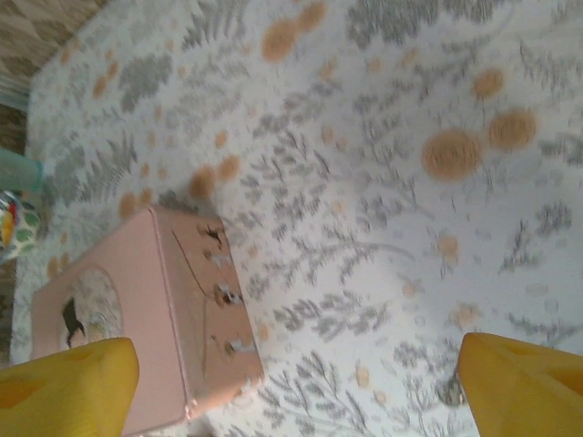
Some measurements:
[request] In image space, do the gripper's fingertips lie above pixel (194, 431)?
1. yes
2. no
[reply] 1.
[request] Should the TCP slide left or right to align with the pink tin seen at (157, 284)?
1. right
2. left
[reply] 2.
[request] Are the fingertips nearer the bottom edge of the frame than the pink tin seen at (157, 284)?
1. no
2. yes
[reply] 2.
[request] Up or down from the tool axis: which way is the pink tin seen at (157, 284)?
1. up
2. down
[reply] 2.
